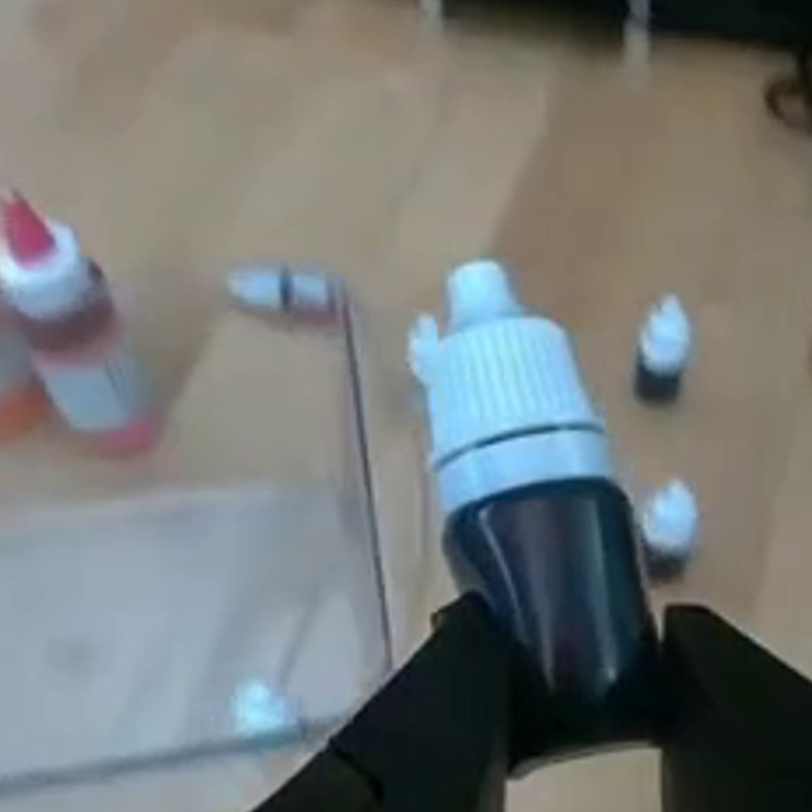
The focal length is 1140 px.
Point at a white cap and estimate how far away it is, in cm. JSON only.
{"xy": [519, 435], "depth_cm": 10.9}
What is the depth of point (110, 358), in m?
0.398
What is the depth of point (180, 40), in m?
0.580
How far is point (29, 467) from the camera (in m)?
0.438
